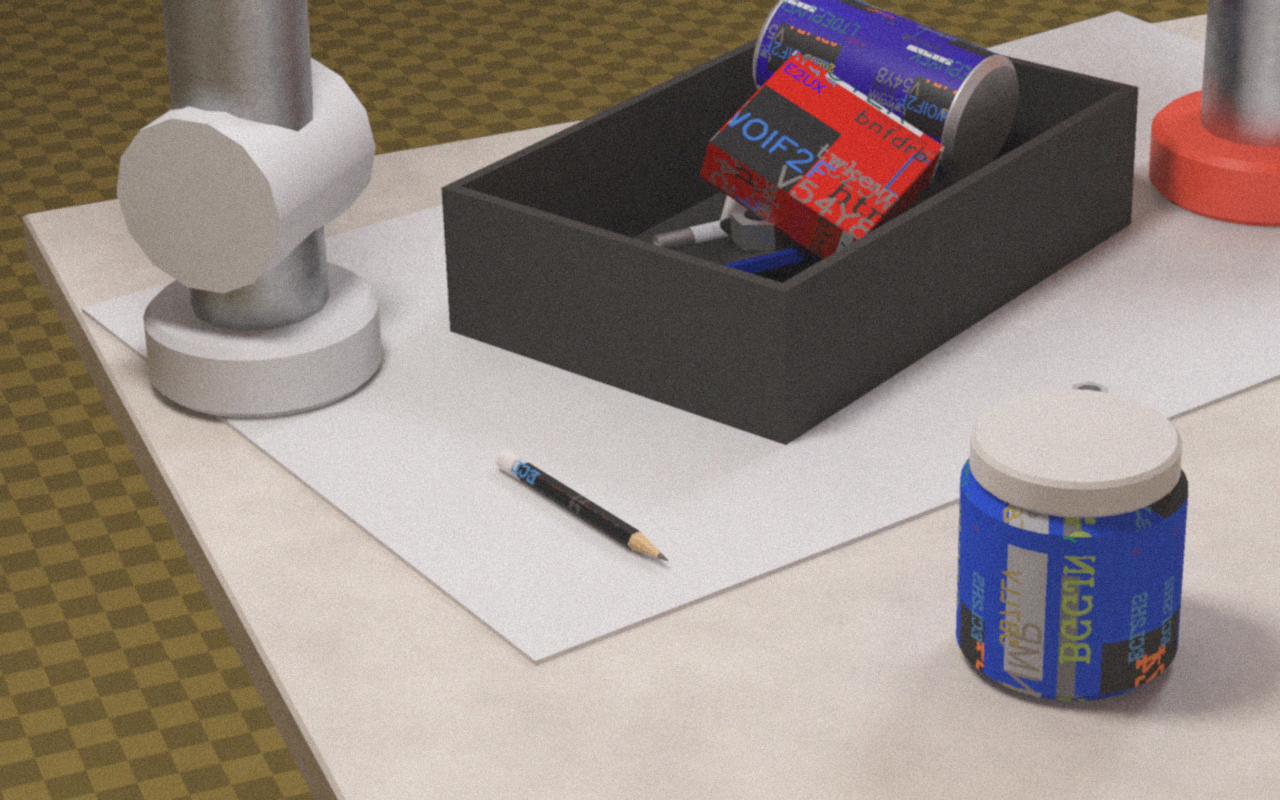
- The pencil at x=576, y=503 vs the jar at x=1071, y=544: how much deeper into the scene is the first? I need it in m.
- Looks like 0.17 m.
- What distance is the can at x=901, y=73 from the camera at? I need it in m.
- The depth is 1.43 m.
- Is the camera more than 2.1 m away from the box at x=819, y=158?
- No
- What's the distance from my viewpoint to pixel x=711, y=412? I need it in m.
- Somewhere near 1.32 m.
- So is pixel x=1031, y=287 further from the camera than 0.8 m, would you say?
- Yes
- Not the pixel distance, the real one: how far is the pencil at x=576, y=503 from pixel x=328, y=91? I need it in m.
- The distance is about 0.24 m.
